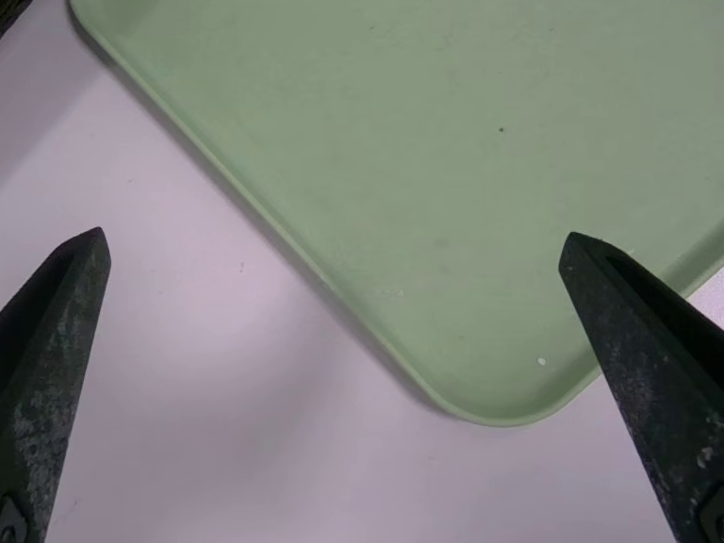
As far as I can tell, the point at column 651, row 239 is 23.3 centimeters from the camera.
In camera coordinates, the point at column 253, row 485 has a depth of 24.1 centimeters.
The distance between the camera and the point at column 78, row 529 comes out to 24.5 centimeters.
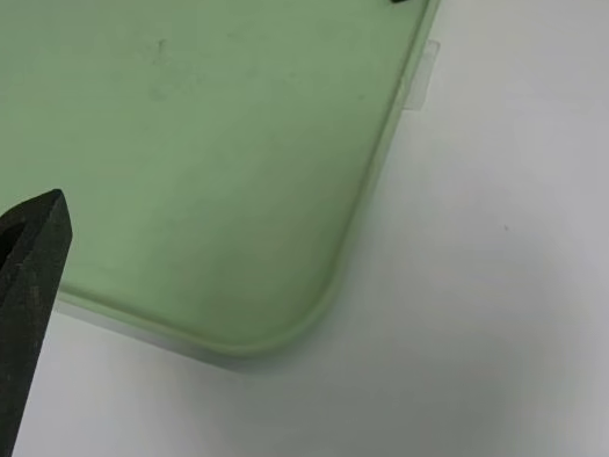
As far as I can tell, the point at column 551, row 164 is 26.3 centimeters from the camera.
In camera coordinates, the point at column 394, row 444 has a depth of 23.8 centimeters.
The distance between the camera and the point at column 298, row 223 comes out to 27.2 centimeters.
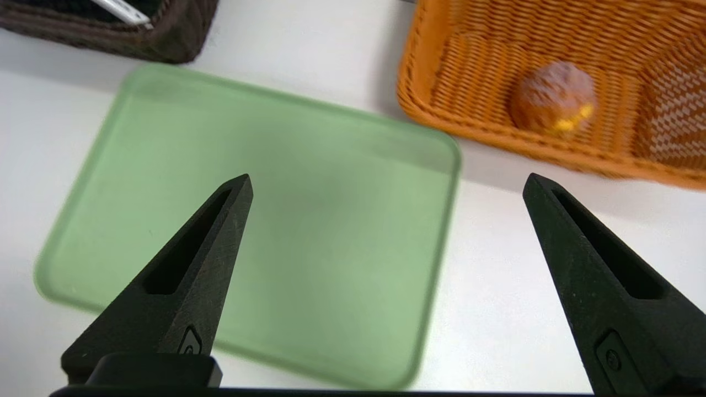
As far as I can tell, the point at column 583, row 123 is 34.3 centimeters from the camera.
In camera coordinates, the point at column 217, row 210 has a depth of 10.0 centimeters.
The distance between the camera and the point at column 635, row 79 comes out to 39.9 centimeters.
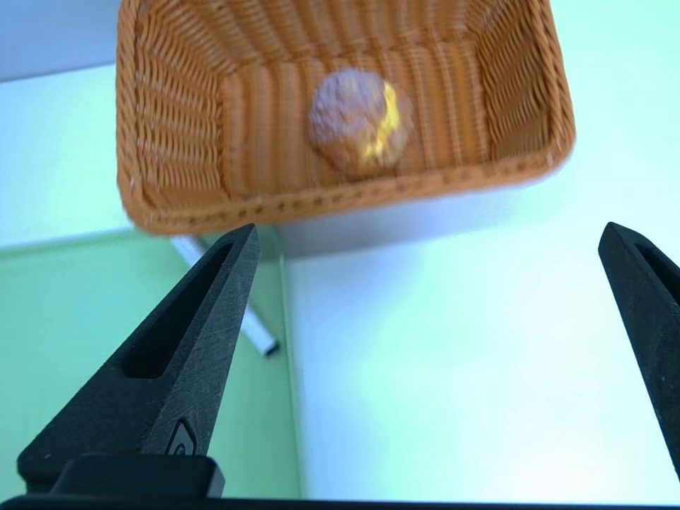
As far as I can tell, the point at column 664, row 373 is 8.2 centimeters from the camera.
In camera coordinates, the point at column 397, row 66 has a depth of 38.6 centimeters.
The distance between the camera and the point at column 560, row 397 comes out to 31.7 centimeters.
